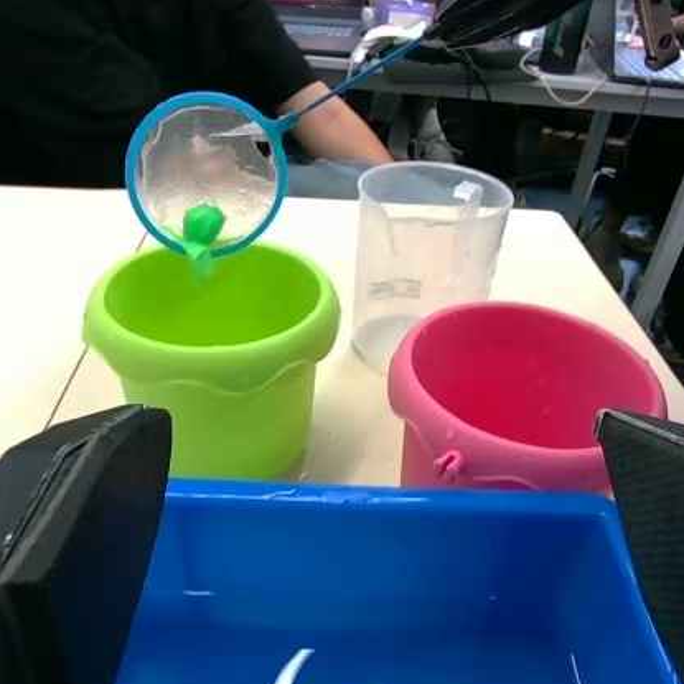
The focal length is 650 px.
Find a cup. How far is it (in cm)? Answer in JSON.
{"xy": [450, 248], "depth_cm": 35.9}
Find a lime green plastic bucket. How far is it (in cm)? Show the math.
Position in the image: (223, 351)
Edge pixels: (107, 361), (317, 361)
Size in the image = 317 − 107 = 210 px
Physical size ≈ 8.4 cm
Depth = focal length × physical size ÷ size in the image = 650 × 8.4 ÷ 210 = 26.0 cm
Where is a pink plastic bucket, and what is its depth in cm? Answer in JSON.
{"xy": [501, 384], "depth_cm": 31.4}
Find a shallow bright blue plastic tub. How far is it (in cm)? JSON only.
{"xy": [487, 610], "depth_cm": 23.9}
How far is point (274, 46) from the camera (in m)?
0.923
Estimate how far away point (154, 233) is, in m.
0.277
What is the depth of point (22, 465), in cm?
6.8
